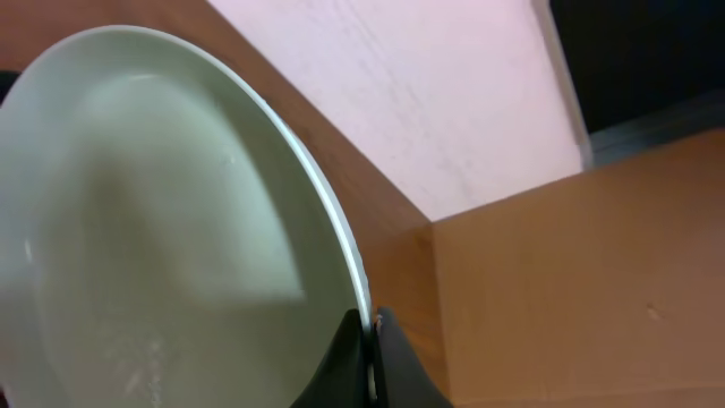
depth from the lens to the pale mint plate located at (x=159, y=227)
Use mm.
129 millimetres

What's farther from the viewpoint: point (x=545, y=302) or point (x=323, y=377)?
point (x=545, y=302)

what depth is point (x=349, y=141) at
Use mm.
716 millimetres

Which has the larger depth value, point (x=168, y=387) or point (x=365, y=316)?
point (x=168, y=387)

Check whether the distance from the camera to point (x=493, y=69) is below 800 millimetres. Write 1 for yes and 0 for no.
1

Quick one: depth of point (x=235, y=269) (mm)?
120 millimetres

